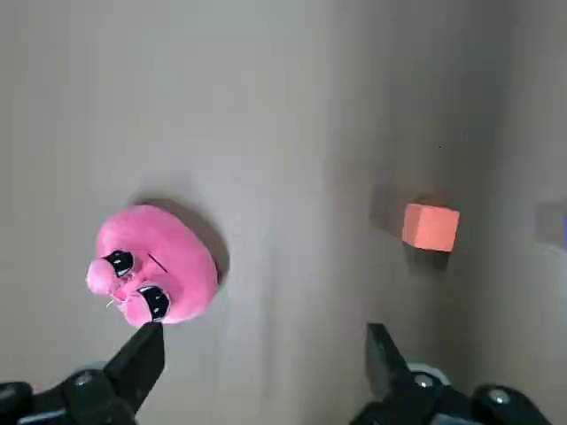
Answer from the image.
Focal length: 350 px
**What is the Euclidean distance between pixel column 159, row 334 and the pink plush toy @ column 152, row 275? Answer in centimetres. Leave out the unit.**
32.3

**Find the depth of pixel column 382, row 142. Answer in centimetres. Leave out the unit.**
55.9

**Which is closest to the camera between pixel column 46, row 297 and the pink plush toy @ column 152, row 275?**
pink plush toy @ column 152, row 275

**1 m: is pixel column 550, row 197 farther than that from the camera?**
no

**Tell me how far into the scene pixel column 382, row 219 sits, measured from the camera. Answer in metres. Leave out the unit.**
0.579

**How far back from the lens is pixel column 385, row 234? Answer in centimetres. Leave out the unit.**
58.3

